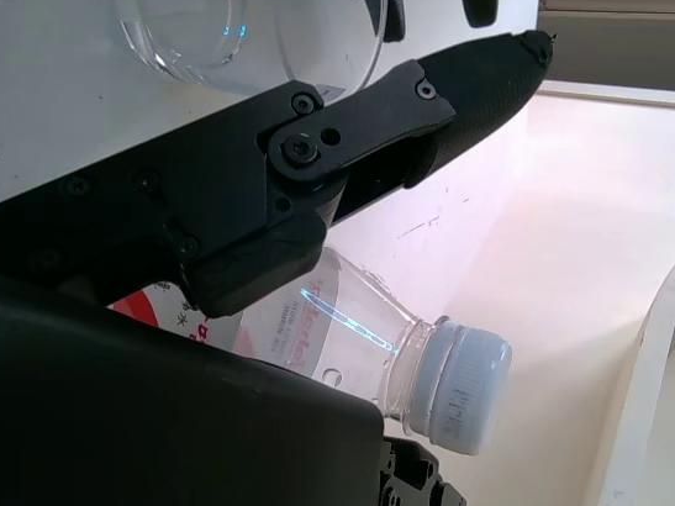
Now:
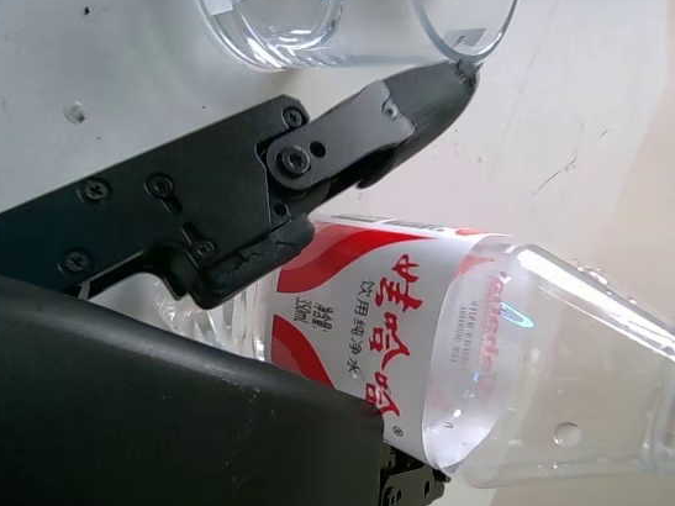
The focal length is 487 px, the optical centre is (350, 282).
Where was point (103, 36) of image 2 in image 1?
[10, 13]
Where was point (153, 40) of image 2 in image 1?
[60, 29]
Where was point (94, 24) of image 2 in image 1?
[4, 1]
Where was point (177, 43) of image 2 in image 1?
[83, 38]
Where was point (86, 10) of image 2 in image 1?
out of view
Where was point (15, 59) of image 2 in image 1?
out of view
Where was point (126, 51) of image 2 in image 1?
[32, 32]
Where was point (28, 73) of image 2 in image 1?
out of view
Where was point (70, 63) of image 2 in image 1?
out of view
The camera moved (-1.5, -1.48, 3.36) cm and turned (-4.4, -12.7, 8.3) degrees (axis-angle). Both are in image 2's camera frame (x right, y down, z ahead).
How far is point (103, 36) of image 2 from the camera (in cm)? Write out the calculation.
In image 1: (10, 13)
Lens distortion: small
Without the rotation = (10, 13) rotated by (4.4, 12.7, -8.3) degrees = (108, 41)
Shift in x = 108 - 103 = 5 px, too small to triangulate
Depth by eye ≈ 14.7 cm
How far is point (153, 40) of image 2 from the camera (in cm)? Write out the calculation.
In image 1: (60, 29)
Lens distortion: small
Without the rotation = (60, 29) rotated by (4.4, 12.7, -8.3) degrees = (151, 45)
Shift in y = 45 - 40 = 5 px, too small to triangulate
Depth by eye ≈ 15.8 cm
